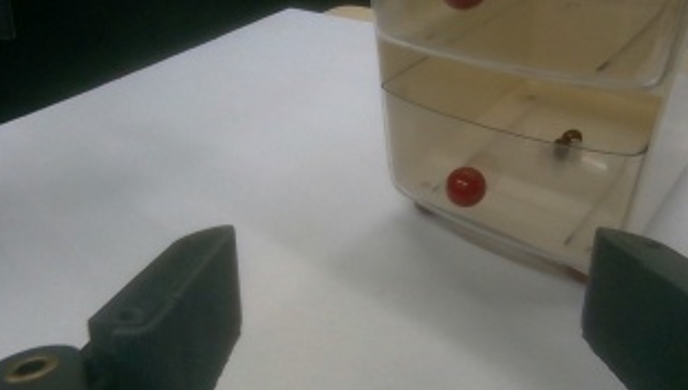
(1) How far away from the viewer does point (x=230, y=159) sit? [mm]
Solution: 364 mm
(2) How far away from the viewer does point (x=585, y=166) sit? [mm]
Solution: 178 mm
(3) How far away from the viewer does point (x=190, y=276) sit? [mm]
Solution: 67 mm
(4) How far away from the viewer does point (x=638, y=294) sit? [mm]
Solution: 80 mm
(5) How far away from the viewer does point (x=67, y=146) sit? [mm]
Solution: 420 mm
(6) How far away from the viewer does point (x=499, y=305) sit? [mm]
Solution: 220 mm
